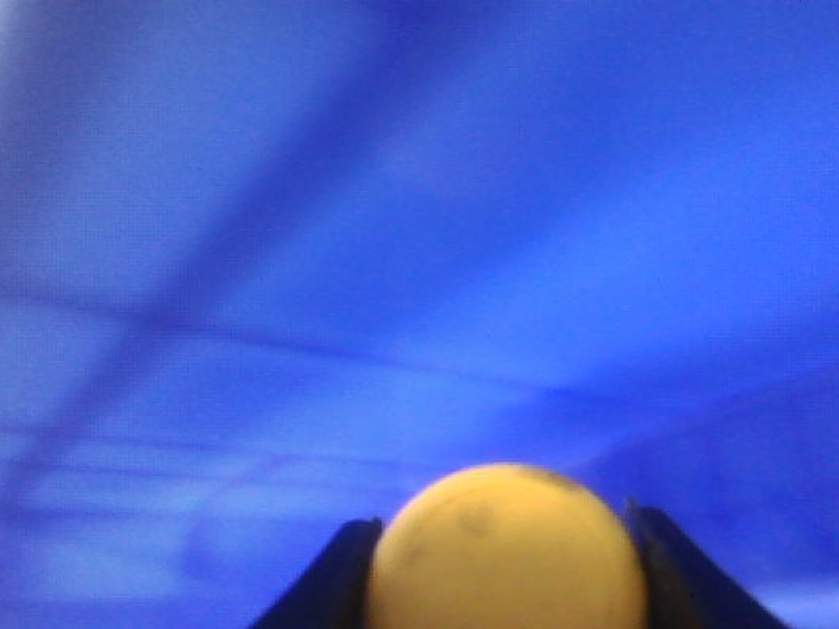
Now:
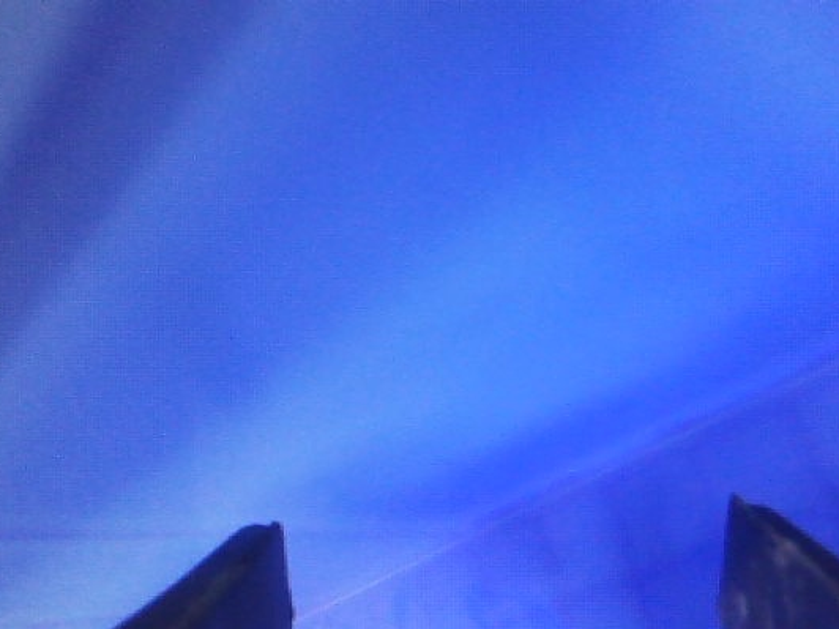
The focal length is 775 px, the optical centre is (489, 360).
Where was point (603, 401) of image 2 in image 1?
out of view
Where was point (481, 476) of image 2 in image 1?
[748, 345]
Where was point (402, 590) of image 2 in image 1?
[615, 467]
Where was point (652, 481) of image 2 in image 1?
out of view
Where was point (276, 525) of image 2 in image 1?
on the gripper
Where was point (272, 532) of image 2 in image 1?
on the gripper
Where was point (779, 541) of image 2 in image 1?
on the gripper
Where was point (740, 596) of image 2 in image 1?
on the gripper
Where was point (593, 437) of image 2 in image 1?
out of view
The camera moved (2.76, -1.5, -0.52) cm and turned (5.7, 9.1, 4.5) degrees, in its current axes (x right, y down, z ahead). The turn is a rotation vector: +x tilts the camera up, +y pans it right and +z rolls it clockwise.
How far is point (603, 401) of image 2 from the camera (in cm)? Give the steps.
Same point in image 1: out of view, so can't triangulate
Estimated depth: about 13.9 cm
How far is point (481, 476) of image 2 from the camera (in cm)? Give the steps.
Same point in image 1: (748, 345)
Lens distortion: small
Corrected for the turn = (748, 345) rotated by (-5.7, -9.1, -4.5) degrees = (618, 407)
Parallax in x = 618 - 481 = 137 px
Pixels from centre = 618 - 489 = 129 px
Depth = (focal length * move right - pixels from centre * move ahead) / parallax = (775 * 2.76 - 129 * (-0.52)) / 137 = (2139 - (-67.08)) / 137 = 2206.08 / 137 = 16.1 cm
